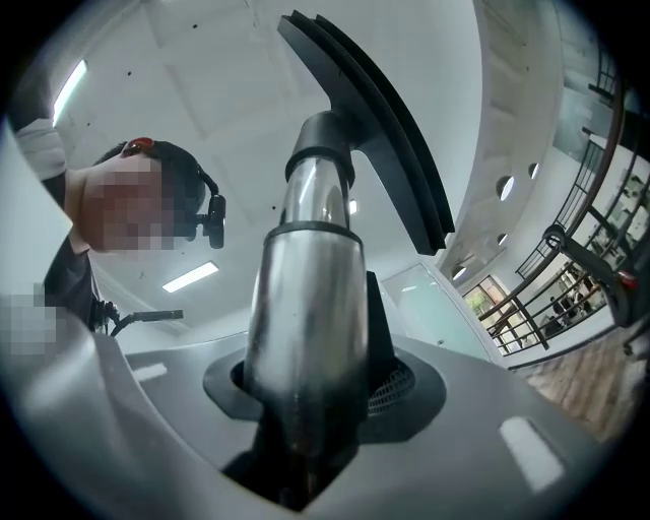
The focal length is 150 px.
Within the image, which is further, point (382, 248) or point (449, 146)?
point (382, 248)

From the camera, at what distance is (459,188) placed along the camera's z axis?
132.8cm

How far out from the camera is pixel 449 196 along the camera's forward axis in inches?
60.14

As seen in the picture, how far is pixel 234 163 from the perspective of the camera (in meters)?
1.716

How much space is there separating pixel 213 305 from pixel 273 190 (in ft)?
9.255

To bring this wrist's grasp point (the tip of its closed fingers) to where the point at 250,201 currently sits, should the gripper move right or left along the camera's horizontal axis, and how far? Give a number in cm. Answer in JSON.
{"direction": "left", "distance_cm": 115.7}

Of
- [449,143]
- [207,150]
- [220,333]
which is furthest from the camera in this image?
[220,333]

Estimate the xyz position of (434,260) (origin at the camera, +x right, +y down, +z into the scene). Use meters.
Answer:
(1.865, 0.069, 2.290)

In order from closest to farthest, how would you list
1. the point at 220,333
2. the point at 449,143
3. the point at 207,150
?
the point at 449,143 → the point at 207,150 → the point at 220,333

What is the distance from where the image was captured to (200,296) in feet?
9.064

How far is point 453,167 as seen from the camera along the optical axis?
1261 mm

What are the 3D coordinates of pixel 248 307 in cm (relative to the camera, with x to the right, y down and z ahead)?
(-150.8, 99.2, 270.3)

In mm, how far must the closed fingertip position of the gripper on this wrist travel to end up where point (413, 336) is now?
2338

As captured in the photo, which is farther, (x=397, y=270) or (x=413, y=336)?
(x=397, y=270)

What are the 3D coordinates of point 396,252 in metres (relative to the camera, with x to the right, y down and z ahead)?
(1.333, -0.077, 2.700)

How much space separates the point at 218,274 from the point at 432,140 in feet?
13.522

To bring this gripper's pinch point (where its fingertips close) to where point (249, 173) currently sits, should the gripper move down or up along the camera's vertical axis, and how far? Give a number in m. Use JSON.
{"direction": "up", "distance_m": 1.243}

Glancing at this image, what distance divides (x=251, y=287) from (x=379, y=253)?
2746 mm

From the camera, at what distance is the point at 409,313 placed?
2018mm

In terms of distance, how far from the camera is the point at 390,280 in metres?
2.426

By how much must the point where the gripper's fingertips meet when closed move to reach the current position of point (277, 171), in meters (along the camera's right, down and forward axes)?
(-0.690, -1.299, 1.890)

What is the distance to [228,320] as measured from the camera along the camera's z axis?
2578 millimetres

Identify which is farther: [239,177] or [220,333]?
[220,333]

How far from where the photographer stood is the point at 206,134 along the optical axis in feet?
4.409

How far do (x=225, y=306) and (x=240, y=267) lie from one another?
920 millimetres

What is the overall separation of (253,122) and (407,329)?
3503 mm

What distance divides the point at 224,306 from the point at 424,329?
3.681 metres
